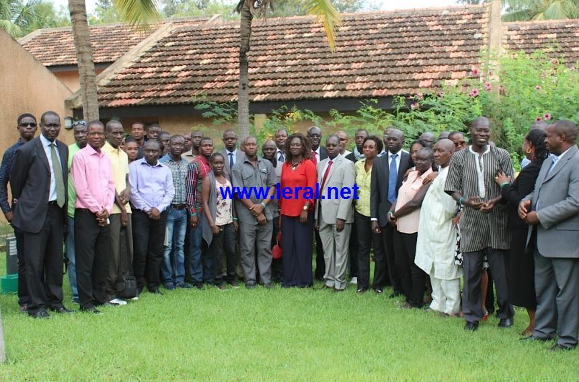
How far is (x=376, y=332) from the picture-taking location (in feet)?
22.1

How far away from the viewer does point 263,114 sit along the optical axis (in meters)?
15.4

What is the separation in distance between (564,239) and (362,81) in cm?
982

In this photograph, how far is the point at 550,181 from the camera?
241 inches

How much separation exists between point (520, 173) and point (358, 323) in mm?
2426

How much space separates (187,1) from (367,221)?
3877 cm

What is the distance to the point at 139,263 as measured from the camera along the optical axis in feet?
28.6

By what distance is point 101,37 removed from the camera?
2291 cm

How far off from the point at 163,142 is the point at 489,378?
6.22 meters

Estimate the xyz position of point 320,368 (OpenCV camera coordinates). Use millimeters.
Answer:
(270, 1547, 5516)

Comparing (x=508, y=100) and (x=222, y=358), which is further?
(x=508, y=100)

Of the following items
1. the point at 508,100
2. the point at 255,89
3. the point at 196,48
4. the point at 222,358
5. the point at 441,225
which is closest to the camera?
the point at 222,358

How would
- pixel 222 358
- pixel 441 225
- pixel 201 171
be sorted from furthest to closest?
1. pixel 201 171
2. pixel 441 225
3. pixel 222 358

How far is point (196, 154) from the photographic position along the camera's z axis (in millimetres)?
10016

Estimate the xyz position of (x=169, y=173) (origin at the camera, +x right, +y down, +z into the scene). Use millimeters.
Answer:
(-1662, -247, 8773)

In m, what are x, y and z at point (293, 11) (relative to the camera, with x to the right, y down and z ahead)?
(0.24, -10.71, 37.75)

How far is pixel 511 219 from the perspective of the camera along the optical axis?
6.74 meters

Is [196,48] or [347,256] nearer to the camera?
[347,256]

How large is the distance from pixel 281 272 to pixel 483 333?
385 centimetres

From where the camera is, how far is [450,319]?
7.36 m

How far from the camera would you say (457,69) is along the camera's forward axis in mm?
15164

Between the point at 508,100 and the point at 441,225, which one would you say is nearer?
the point at 441,225

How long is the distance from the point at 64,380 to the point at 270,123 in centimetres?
914
